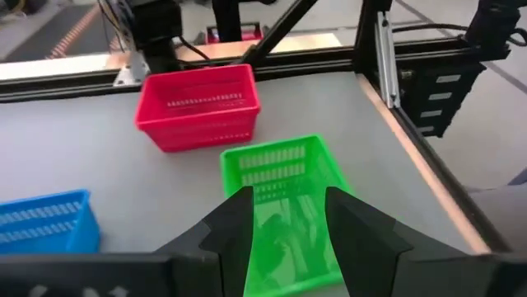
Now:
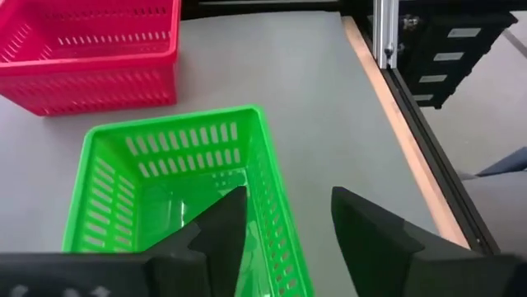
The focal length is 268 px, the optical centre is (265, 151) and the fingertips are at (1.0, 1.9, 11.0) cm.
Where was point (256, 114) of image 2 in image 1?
[318, 139]
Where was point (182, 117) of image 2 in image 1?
[273, 143]
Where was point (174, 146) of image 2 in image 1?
[266, 162]
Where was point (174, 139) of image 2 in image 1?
[267, 158]
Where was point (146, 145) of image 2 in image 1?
[249, 162]
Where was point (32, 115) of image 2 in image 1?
[160, 152]
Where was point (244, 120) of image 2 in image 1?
[309, 143]
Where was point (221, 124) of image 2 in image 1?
[295, 147]
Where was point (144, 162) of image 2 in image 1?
[246, 174]
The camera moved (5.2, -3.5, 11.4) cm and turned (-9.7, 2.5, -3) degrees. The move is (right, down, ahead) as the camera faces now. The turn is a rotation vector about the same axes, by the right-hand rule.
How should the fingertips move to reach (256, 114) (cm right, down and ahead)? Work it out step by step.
Same point in image 1: (318, 139)
Lens distortion: small
Without the rotation = (318, 139) rotated by (9.7, -2.5, 3) degrees = (309, 96)
Parallax in x = 309 − 256 = 53 px
Pixels from centre = 309 − 265 = 44 px
Depth = (focal length × move right − pixels from centre × move ahead) ÷ parallax = (268 × 5.2 − 44 × 11.4) ÷ 53 = (1393.6 − 501.6) ÷ 53 = 892 ÷ 53 = 16.8 cm
Right of the camera = (x − centre x) × depth ÷ focal length = (256 − 265) × 16.8 ÷ 268 = -0.6 cm
Down from the camera = (y − centre y) × depth ÷ focal length = (114 − 151) × 16.8 ÷ 268 = -2.3 cm
From the fingertips = (right, down, depth) − fingertips = (-0.6, -2.3, 16.8) − (1.0, 1.9, 11.0) = (-1.6, -4.2, 5.8) cm
Would the fingertips close on that exact spot? no
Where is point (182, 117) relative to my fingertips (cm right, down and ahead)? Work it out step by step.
Same point in image 1: (273, 143)
Lens distortion: small
Without the rotation = (273, 143) rotated by (9.7, -2.5, 3) degrees = (263, 97)
Parallax in x = 263 − 182 = 81 px
Pixels from centre = 263 − 265 = -2 px
Depth = (focal length × move right − pixels from centre × move ahead) ÷ parallax = (268 × 5.2 − (-2) × 11.4) ÷ 81 = (1393.6 − (-22.8)) ÷ 81 = 1416.4 ÷ 81 = 17.5 cm
Right of the camera = (x − centre x) × depth ÷ focal length = (182 − 265) × 17.5 ÷ 268 = -5.4 cm
Down from the camera = (y − centre y) × depth ÷ focal length = (117 − 151) × 17.5 ÷ 268 = -2.2 cm
From the fingertips = (right, down, depth) − fingertips = (-5.4, -2.2, 17.5) − (1.0, 1.9, 11.0) = (-6.4, -4.1, 6.5) cm
Would the fingertips close on that exact spot? no
